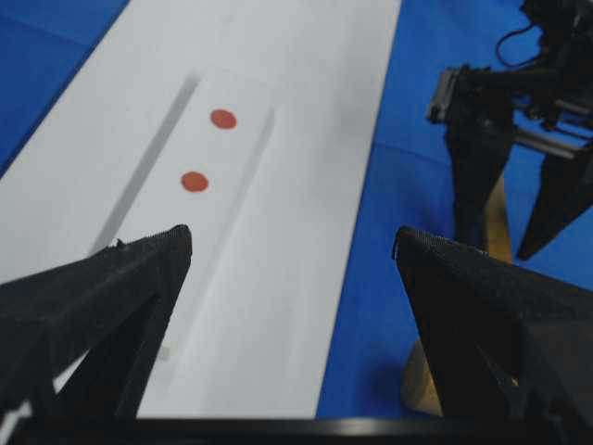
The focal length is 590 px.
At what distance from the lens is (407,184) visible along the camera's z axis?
467 mm

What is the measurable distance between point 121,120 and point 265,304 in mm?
176

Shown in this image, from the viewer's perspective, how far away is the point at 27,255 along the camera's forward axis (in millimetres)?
356

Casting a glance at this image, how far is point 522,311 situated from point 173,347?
0.267 m

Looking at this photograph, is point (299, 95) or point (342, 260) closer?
point (342, 260)

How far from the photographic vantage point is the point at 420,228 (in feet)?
1.458

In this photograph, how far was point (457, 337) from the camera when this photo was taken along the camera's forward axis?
0.133 meters

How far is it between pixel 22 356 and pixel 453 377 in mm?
86

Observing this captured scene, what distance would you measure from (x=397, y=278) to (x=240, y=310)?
116 millimetres

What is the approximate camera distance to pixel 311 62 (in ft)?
1.711

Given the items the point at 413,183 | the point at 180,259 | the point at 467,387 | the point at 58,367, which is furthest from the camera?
the point at 413,183

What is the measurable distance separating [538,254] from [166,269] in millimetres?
387

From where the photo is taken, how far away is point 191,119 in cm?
42.9

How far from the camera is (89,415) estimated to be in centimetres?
12.2

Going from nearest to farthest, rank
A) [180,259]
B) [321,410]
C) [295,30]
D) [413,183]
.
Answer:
1. [180,259]
2. [321,410]
3. [413,183]
4. [295,30]

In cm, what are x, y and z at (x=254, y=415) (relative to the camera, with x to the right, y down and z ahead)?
(-1.8, 11.1, 33.4)

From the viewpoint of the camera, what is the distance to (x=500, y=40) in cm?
57.2

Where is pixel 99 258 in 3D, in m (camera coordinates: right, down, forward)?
(-0.041, 0.008, 0.130)

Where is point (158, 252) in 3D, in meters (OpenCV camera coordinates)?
(-0.030, 0.008, 0.139)

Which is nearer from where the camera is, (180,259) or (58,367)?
(58,367)

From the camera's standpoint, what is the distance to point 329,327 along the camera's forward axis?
0.377 metres

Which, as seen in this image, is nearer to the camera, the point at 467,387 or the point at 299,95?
the point at 467,387

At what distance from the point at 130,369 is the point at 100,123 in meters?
0.329
